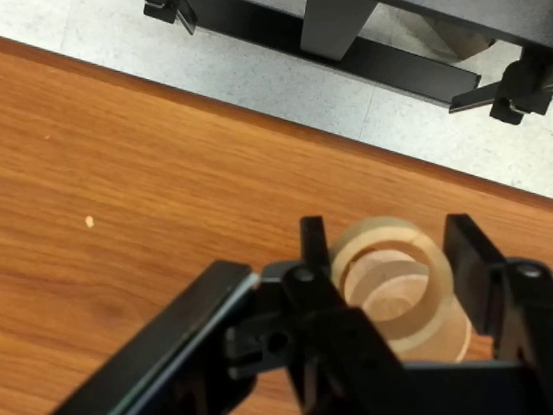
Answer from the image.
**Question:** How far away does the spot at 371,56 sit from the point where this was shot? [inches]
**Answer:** ~38.7 inches

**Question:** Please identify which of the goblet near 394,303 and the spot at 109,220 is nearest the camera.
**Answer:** the goblet near 394,303

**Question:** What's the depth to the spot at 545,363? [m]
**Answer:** ~0.085 metres

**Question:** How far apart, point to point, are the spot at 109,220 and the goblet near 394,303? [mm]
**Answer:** ~163 millimetres

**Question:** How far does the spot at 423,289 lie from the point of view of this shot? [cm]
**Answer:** ~17.5 centimetres

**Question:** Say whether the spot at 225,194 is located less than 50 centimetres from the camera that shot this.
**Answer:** yes

